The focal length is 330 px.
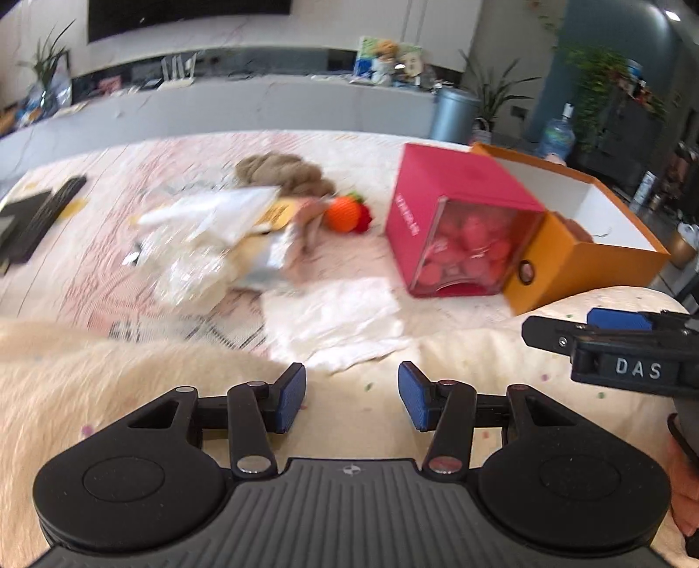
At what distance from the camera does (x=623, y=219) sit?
379 millimetres

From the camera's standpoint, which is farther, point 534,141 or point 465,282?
point 534,141

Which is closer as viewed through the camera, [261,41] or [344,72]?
[261,41]

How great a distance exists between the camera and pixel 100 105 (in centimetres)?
112.5

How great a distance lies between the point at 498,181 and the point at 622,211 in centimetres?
30.9

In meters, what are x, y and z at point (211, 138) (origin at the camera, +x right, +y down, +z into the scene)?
(-0.266, -0.297, 0.533)

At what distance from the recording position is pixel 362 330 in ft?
0.820

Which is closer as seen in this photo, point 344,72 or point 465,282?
point 465,282

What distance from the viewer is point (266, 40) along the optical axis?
136.3 cm

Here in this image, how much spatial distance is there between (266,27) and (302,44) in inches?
9.39

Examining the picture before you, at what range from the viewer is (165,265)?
0.800 feet

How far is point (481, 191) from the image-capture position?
0.855 ft

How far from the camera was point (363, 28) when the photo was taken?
4.631 ft

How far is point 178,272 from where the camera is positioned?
23.2cm

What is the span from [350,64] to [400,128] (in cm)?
50.8

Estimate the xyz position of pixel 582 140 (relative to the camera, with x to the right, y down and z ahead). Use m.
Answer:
(1.920, -1.271, 1.967)

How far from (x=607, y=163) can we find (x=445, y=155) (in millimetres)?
2957

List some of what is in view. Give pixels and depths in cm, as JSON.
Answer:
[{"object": "pale pink patterned sheet", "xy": [109, 227], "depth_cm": 33.1}, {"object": "white cloth", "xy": [331, 315], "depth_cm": 25.9}, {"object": "orange ball", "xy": [343, 214], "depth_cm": 35.5}]
